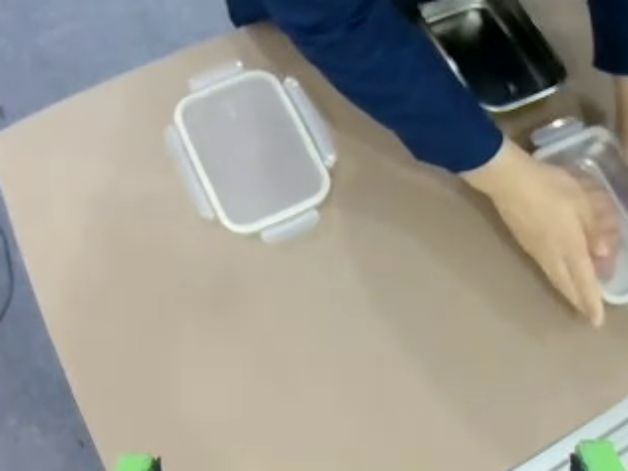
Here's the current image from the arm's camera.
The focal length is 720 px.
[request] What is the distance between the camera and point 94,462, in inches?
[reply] 60.5 inches
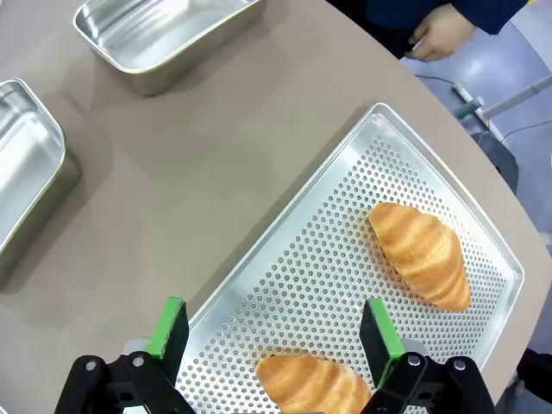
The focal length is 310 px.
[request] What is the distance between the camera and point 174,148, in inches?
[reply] 10.3 inches
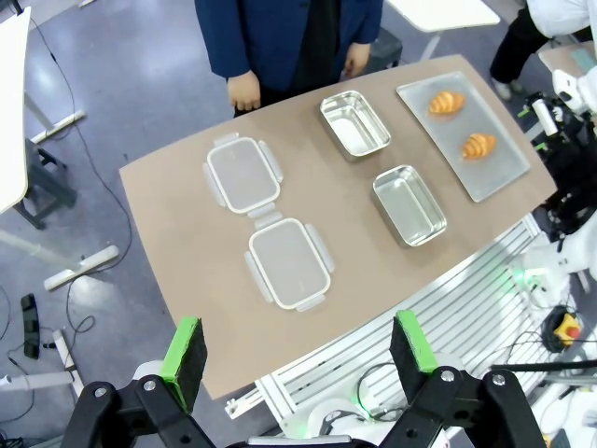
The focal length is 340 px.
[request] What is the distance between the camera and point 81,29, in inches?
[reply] 81.2 inches
